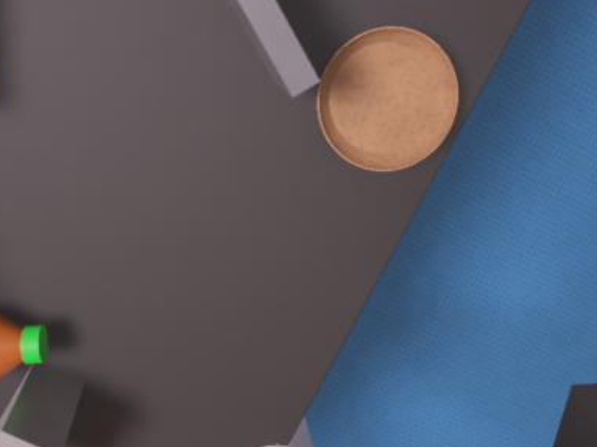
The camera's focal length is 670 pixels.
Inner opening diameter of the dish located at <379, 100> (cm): 10.9
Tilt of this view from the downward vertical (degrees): 19
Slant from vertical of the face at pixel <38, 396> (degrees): 0
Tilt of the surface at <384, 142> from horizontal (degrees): 0
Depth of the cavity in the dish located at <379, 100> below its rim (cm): 1.5
